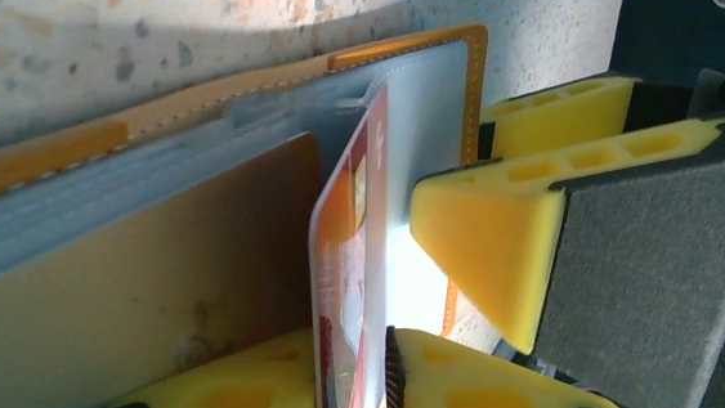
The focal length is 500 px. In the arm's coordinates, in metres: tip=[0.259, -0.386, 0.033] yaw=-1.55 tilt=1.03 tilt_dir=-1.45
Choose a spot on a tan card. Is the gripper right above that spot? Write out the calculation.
Tan card: at (135, 286)
Where the gripper would land: (360, 353)
Error right in the picture ≈ -0.032 m
Error up in the picture ≈ 0.029 m
Picture right, in the arm's axes = (cos(yaw), sin(yaw)) = (cos(-1.55), sin(-1.55)) = (0.021, -1.000)
Picture up, in the arm's axes = (-sin(yaw), cos(yaw)) = (1.000, 0.021)
Move = error right × picture right + error up × picture up = -0.032 × (0.021, -1.000) + 0.029 × (1.000, 0.021) = (0.028, 0.033) m
Target = tip + move = (0.259, -0.386) + (0.028, 0.033) = (0.287, -0.353) m
Distance to move = √(0.028² + 0.033²) = 0.043 m
Lined up (within 0.02 m)? 0.043 ≥ 0.02, so no
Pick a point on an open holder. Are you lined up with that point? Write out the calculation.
Open holder: at (406, 54)
Where the gripper would land: (360, 353)
Error right in the picture ≈ 0.039 m
Error up in the picture ≈ 0.048 m
Picture right, in the arm's axes = (cos(yaw), sin(yaw)) = (cos(-1.55), sin(-1.55)) = (0.021, -1.000)
Picture up, in the arm's axes = (-sin(yaw), cos(yaw)) = (1.000, 0.021)
Move = error right × picture right + error up × picture up = 0.039 × (0.021, -1.000) + 0.048 × (1.000, 0.021) = (0.049, -0.038) m
Target = tip + move = (0.259, -0.386) + (0.049, -0.038) = (0.308, -0.424) m
Distance to move = √(0.049² + (-0.038)²) = 0.062 m
Lined up (within 0.02 m)? 0.062 ≥ 0.02, so no
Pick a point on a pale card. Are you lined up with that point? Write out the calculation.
Pale card: at (352, 247)
Where the gripper would land: (360, 353)
Error right in the picture ≈ -0.005 m
Error up in the picture ≈ 0.026 m
Picture right, in the arm's axes = (cos(yaw), sin(yaw)) = (cos(-1.55), sin(-1.55)) = (0.021, -1.000)
Picture up, in the arm's axes = (-sin(yaw), cos(yaw)) = (1.000, 0.021)
Move = error right × picture right + error up × picture up = -0.005 × (0.021, -1.000) + 0.026 × (1.000, 0.021) = (0.026, 0.006) m
Target = tip + move = (0.259, -0.386) + (0.026, 0.006) = (0.285, -0.380) m
Distance to move = √(0.026² + 0.006²) = 0.027 m
Lined up (within 0.02 m)? 0.027 ≥ 0.02, so no
